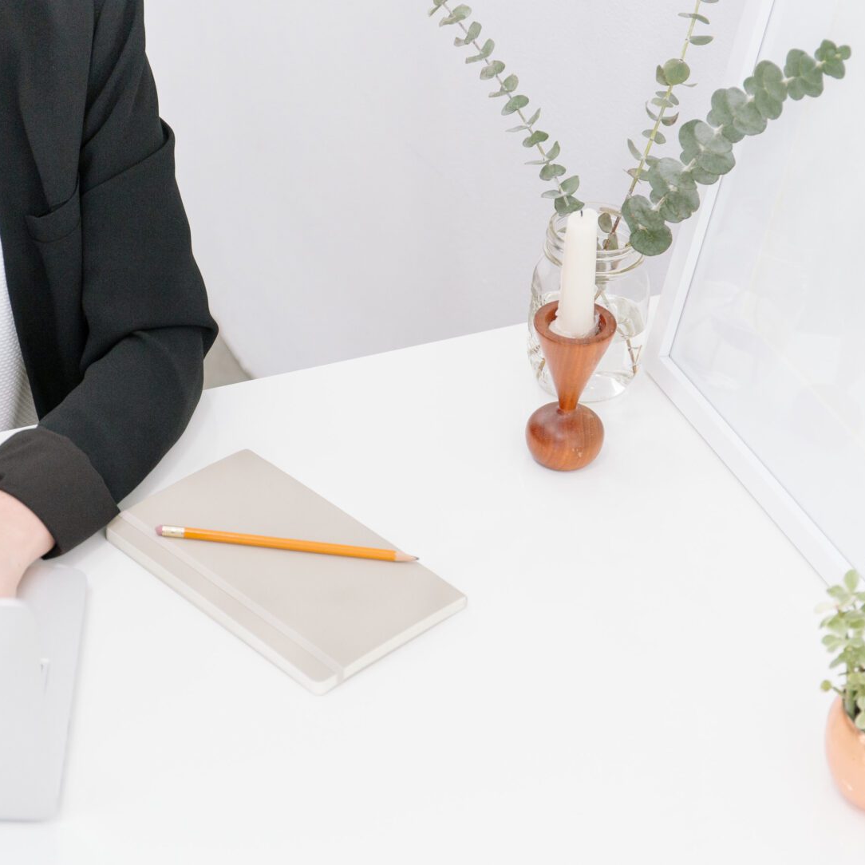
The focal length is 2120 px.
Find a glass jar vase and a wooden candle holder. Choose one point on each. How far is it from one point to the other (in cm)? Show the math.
Glass jar vase: pixel (611, 297), depth ≈ 150.4 cm
Wooden candle holder: pixel (570, 375), depth ≈ 139.6 cm
Offset in the image plane ≈ 7.4 cm
Depth offset = 150.4 − 139.6 = 10.8 cm
Total distance = √(offset in the image plane² + depth offset²) = √(7.4² + 10.8²) = 13.1 cm
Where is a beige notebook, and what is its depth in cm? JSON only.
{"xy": [282, 582], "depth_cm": 131.6}
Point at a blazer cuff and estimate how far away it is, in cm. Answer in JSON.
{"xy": [45, 485], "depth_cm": 133.5}
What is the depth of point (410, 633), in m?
1.285
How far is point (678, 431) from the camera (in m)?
1.459
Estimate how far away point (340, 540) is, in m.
1.352
